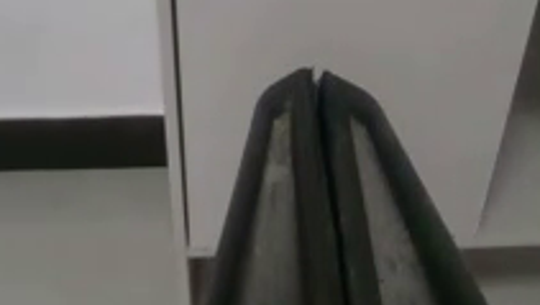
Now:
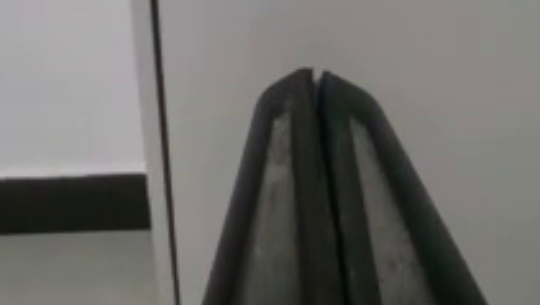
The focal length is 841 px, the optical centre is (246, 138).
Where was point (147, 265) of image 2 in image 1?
[162, 201]
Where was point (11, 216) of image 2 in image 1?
[42, 152]
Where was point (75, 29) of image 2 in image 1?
out of view
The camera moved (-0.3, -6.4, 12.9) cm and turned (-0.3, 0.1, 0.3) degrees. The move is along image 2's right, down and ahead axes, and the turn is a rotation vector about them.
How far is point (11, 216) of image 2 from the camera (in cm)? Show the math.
Same point in image 1: (42, 152)
Lens distortion: small
Corrected for the turn = (42, 152) rotated by (0.3, -0.1, -0.3) degrees = (41, 149)
Disparity in y = 149 - 216 = -67 px
Pixels from centre = 149 - 138 = 11 px
Depth = (focal length * move down - pixels from centre * move ahead) / disparity = (841 * (-6.4) - 11 * 12.9) / (-67) = (-5382.4 - 141.9) / (-67) = -5524.3 / (-67) = 82.5 cm
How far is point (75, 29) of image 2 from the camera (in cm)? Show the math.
Same point in image 1: out of view, so can't triangulate
Estimated depth ≈ 70.3 cm
